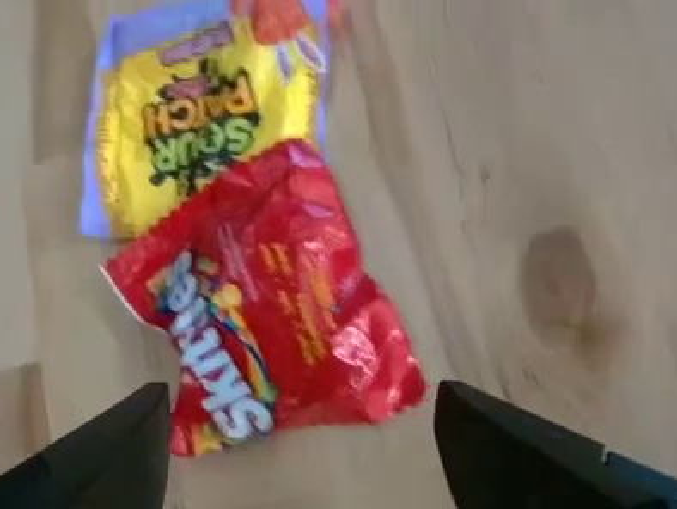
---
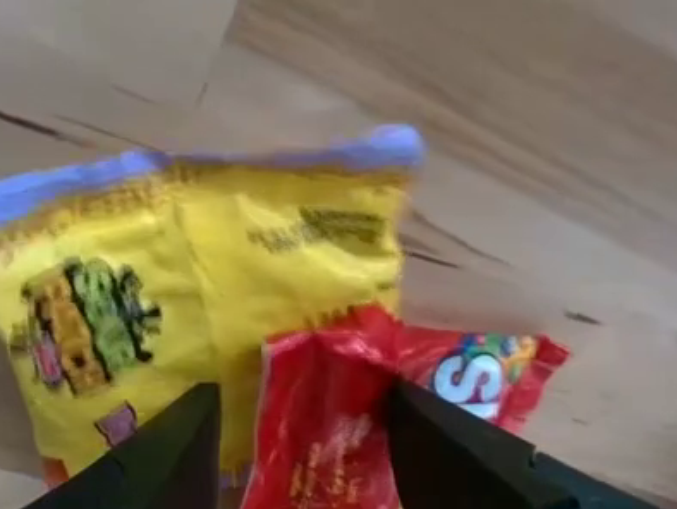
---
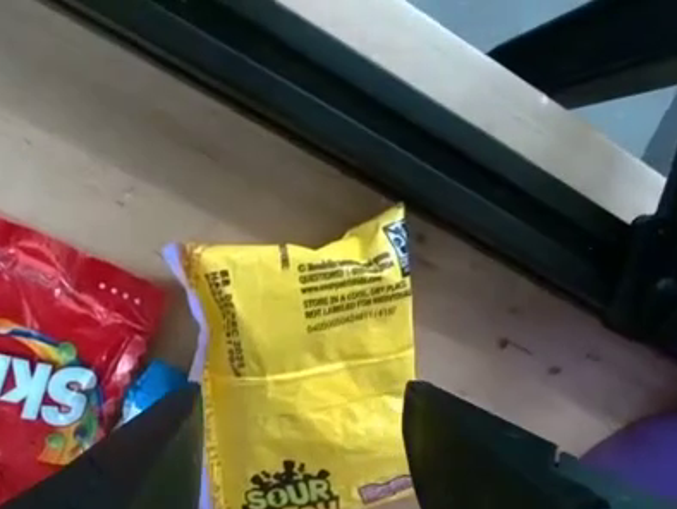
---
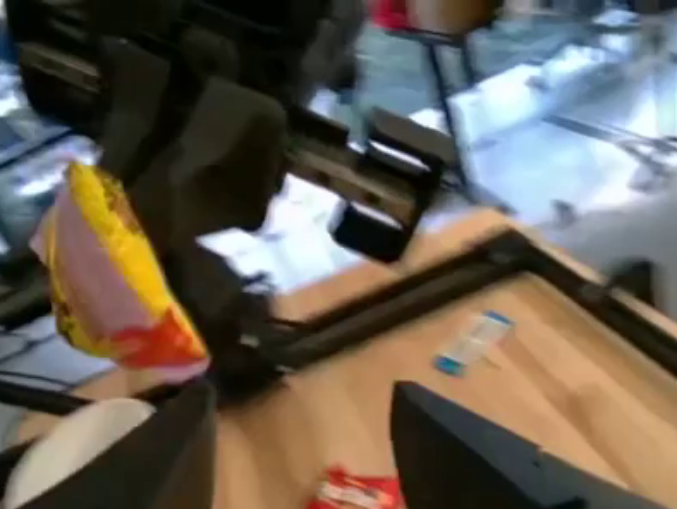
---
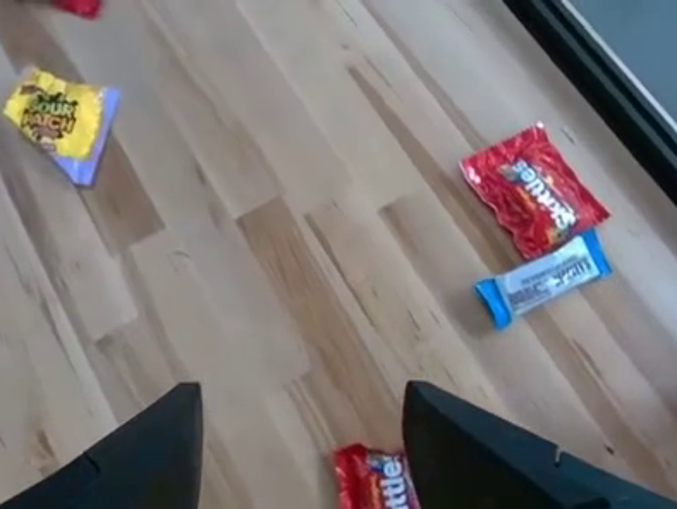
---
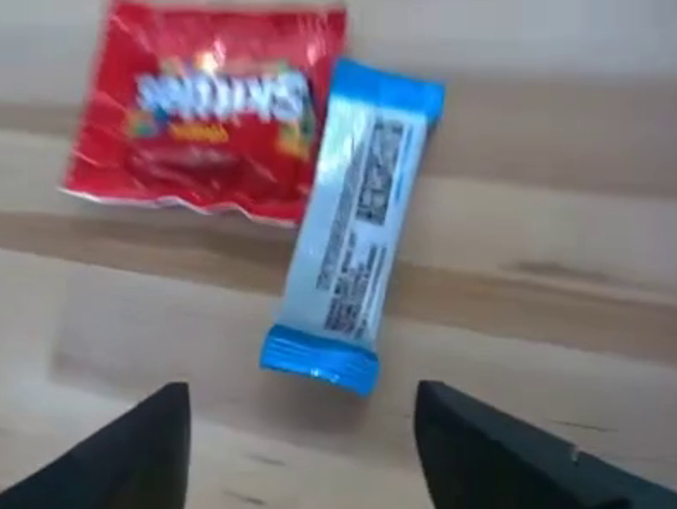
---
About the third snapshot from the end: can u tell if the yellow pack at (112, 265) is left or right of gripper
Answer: left
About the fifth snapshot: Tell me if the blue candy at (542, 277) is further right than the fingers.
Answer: yes
